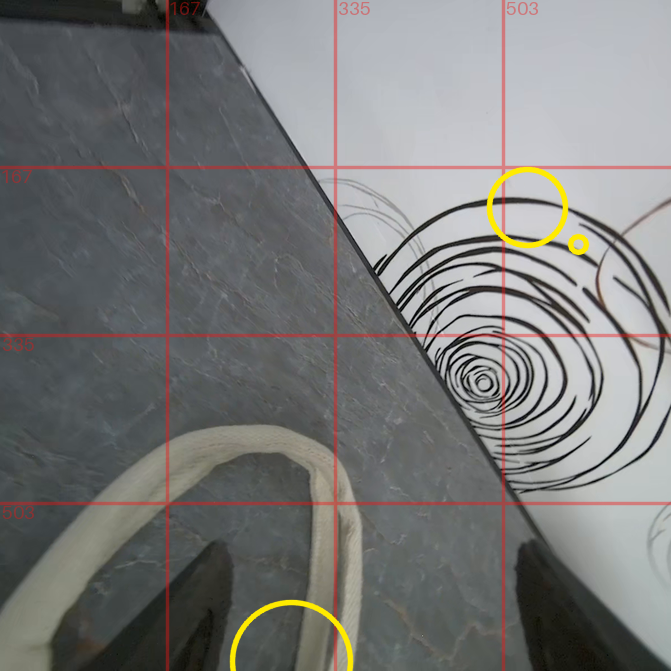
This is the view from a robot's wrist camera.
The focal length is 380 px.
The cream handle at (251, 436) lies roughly 13.3 cm from the fingertips.
